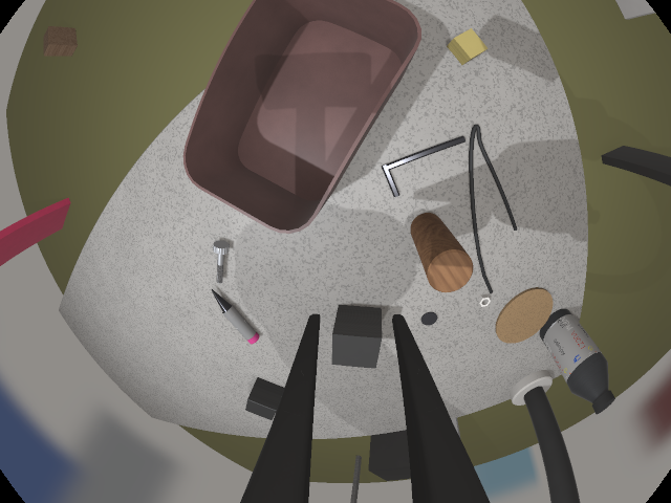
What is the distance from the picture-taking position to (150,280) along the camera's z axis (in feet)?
1.057

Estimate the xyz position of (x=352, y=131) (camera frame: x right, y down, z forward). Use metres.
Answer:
(0.015, -0.105, 0.200)

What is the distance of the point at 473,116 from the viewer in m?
0.179

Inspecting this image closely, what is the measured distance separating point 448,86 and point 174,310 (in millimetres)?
470

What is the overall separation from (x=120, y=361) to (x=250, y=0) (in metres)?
1.519

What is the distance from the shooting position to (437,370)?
1.039ft

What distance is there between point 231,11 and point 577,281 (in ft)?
4.880

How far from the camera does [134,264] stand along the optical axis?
1.034ft

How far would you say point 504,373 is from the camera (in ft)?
1.018

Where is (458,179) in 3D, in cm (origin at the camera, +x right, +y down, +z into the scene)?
(11.5, -6.7, 20.7)

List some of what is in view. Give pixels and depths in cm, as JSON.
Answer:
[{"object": "cube", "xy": [356, 336], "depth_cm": 23.7}, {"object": "bolt", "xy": [220, 250], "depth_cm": 25.4}, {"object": "nut", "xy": [483, 298], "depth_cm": 24.8}, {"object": "bin", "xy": [296, 103], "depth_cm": 19.4}, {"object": "coin", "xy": [429, 319], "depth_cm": 27.5}, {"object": "hex key", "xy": [414, 157], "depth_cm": 20.0}]

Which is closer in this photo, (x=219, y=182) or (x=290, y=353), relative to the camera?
(x=219, y=182)

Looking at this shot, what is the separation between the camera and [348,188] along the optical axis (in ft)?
0.741

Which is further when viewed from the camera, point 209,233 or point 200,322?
point 200,322

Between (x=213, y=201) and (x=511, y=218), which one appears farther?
(x=213, y=201)

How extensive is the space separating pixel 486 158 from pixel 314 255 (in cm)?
19.9

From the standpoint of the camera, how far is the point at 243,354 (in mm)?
356

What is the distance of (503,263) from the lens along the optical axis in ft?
0.768
